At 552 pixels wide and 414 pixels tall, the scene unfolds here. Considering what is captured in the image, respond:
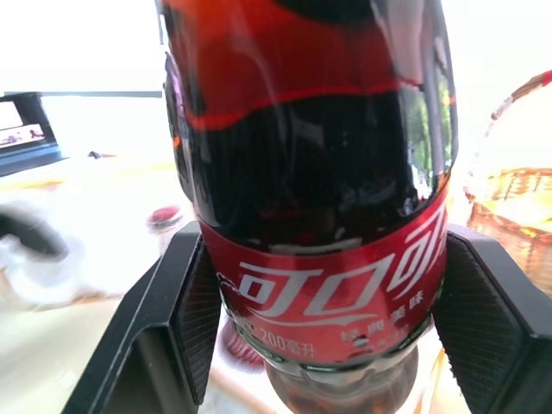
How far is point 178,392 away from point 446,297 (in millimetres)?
58

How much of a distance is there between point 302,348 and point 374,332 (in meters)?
0.014

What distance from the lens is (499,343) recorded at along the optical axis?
0.059 metres

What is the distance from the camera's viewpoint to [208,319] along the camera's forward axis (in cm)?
7.0

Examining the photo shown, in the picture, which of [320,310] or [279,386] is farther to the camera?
[279,386]

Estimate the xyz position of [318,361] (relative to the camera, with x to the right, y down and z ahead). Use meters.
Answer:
(0.009, 0.030, 0.066)

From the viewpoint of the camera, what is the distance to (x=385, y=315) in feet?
0.203

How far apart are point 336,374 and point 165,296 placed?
3.7 cm

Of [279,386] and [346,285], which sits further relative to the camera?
[279,386]

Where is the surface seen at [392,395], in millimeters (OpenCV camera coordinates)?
(30, 47, 84)

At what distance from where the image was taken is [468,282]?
0.224ft

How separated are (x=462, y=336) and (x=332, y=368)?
0.089ft

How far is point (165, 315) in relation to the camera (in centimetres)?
5.7

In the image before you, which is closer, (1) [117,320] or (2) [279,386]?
(1) [117,320]

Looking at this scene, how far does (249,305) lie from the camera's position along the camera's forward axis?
0.210 feet

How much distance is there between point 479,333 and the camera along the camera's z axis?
0.064 m

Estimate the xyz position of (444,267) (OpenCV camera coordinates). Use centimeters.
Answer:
(3.6, 1.3, 7.0)

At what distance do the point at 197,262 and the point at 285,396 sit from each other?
43 millimetres

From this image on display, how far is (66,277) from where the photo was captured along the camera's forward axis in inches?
16.04

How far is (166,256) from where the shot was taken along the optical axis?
69 mm
